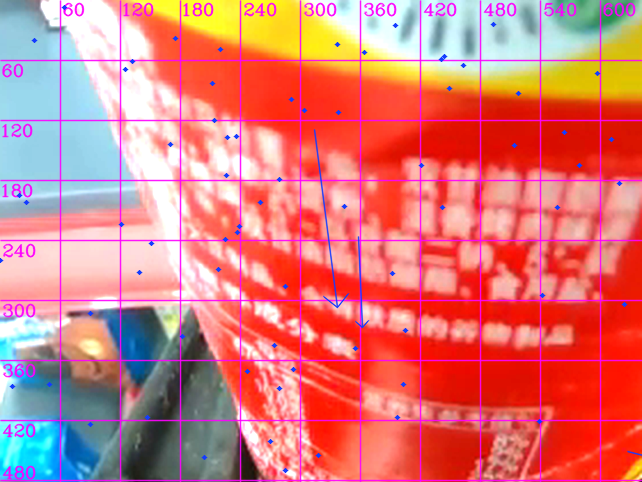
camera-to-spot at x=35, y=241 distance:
291 mm
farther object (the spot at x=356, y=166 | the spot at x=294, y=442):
the spot at x=294, y=442
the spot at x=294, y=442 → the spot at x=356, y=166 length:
36 mm
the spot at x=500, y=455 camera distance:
59 mm
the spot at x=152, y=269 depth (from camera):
293 mm
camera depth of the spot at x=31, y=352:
627 mm
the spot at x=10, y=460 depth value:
563 mm
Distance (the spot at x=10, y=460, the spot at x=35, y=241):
340 mm
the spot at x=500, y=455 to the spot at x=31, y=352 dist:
625 mm
